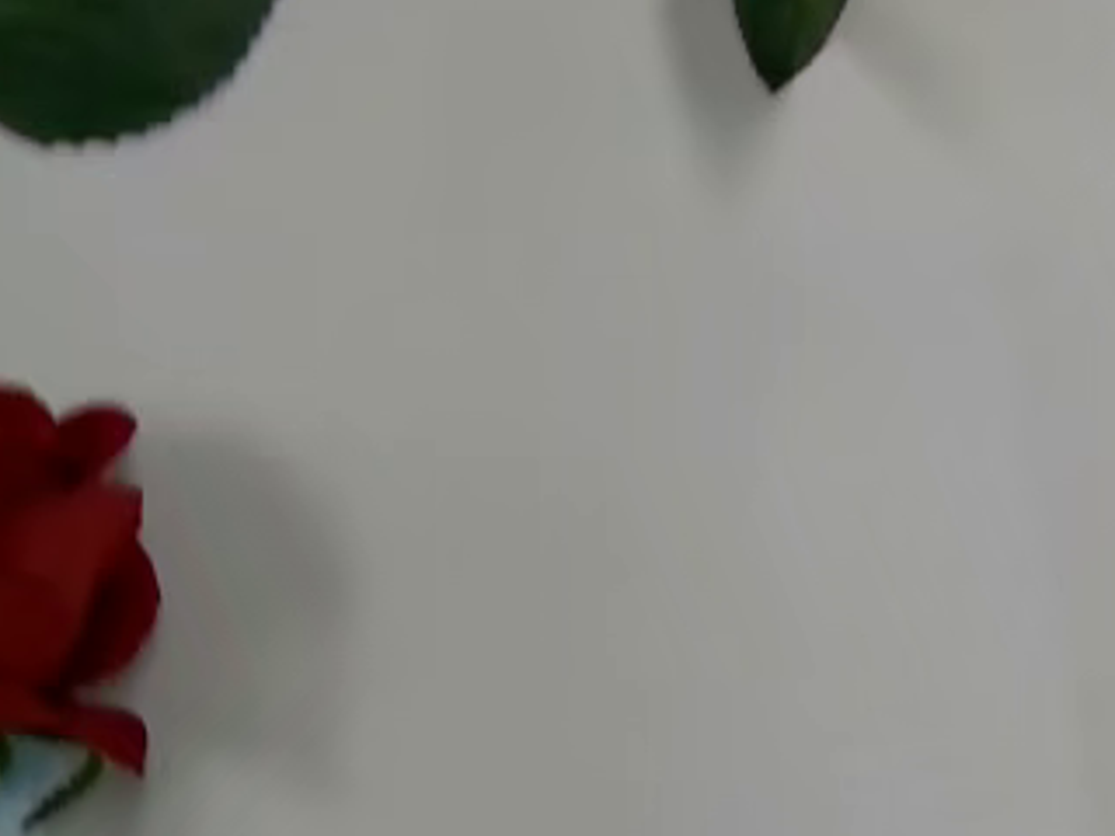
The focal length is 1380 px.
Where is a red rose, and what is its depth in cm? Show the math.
Location: (50, 576)
Edge pixels: (54, 419), (54, 736)
Span in pixels = 736 − 419 = 317 px
Real span ≈ 6.4 cm
Distance from the camera = focal length × real span / span in pixels = 1380 × 6.4 / 317 = 27.9 cm
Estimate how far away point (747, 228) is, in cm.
31.9
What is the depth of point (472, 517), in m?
0.307
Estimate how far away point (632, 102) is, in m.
0.324
